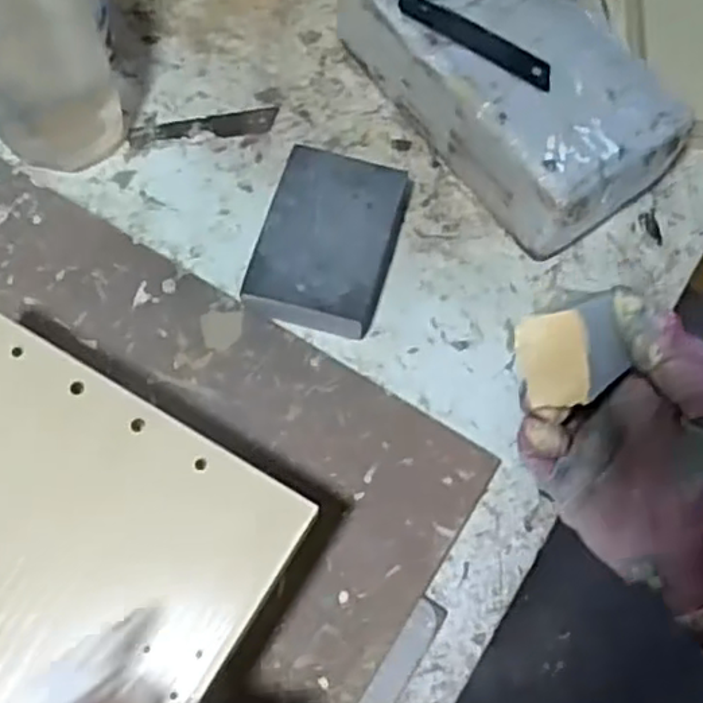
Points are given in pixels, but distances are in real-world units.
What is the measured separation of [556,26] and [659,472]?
0.269 m

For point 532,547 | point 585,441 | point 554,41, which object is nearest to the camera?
point 585,441

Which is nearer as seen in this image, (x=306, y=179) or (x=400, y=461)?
(x=400, y=461)

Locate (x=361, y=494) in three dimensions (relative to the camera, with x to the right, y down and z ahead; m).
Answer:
(0.005, 0.073, 0.405)

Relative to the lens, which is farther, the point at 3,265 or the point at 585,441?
the point at 3,265

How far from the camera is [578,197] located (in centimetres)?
41.9

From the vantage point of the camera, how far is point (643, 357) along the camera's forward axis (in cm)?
30.8

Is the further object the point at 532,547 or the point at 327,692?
the point at 532,547

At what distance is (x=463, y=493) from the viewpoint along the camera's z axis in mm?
407

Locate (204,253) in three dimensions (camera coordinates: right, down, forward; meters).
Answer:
(-0.086, -0.057, 0.472)

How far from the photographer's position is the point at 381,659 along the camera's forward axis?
0.378 meters

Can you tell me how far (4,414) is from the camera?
338mm

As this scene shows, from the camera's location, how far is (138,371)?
42.8cm

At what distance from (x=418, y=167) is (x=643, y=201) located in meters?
0.137

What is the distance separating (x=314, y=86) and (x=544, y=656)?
1.019 meters

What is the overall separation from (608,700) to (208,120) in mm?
1068

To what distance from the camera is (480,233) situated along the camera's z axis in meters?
0.481

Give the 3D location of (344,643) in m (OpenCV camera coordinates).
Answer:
(-0.004, 0.139, 0.380)

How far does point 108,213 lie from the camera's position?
479mm

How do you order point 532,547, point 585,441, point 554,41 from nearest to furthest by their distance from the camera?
point 585,441 → point 532,547 → point 554,41

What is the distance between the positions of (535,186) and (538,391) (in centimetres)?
16.3

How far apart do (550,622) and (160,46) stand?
1050 mm

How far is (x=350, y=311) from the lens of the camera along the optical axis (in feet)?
1.429
